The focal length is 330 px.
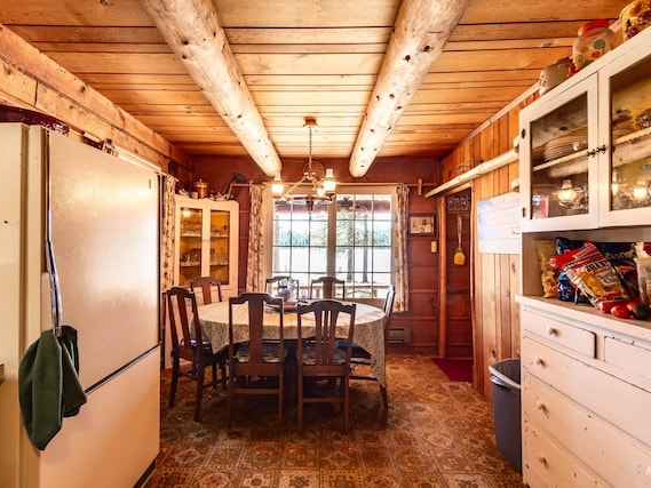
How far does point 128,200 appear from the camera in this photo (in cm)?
161

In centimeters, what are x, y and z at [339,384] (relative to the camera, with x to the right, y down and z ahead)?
(13, 134, 318)

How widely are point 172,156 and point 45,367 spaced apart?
322 centimetres

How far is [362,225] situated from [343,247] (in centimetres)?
38

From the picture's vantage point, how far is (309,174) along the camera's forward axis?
3061 millimetres

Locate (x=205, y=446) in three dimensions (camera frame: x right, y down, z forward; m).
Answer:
(-0.81, 1.36, 2.23)

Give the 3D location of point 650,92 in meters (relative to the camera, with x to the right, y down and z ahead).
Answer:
(1.19, -0.56, 1.24)

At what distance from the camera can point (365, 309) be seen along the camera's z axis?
3140 millimetres

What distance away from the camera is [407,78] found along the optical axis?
1840 mm

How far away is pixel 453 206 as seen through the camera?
435 cm

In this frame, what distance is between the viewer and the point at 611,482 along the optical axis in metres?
1.19

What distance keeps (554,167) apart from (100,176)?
2.12 metres

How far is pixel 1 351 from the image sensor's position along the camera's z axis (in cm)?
111

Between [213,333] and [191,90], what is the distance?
184cm

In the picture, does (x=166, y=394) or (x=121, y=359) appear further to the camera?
(x=166, y=394)

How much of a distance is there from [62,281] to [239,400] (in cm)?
195

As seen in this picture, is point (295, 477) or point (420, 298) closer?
point (295, 477)

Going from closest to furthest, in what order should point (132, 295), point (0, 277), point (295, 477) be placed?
point (0, 277), point (132, 295), point (295, 477)

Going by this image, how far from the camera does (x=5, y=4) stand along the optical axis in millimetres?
1561

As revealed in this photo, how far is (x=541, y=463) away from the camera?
1597mm

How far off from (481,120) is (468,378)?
256 centimetres

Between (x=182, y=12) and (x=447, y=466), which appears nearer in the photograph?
(x=182, y=12)

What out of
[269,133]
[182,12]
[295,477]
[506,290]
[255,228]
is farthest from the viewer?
[255,228]
